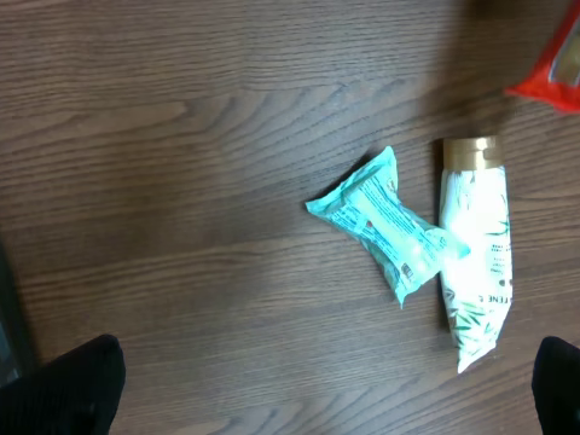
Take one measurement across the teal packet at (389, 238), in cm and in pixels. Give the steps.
Actual span: about 11.2 cm
Endpoints: (349, 178), (422, 285)
Span in the image = sqrt((422 - 349)^2 + (285 - 178)^2) = 130 px
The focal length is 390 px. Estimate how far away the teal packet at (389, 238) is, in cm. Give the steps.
Depth = focal length * actual span / span in the image = 390 * 11.2 / 130 = 33.6 cm
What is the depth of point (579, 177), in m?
0.382
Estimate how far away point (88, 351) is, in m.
0.084
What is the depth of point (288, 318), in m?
0.360
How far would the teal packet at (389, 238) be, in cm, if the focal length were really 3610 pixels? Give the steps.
Depth = focal length * actual span / span in the image = 3610 * 11.2 / 130 = 311.0 cm
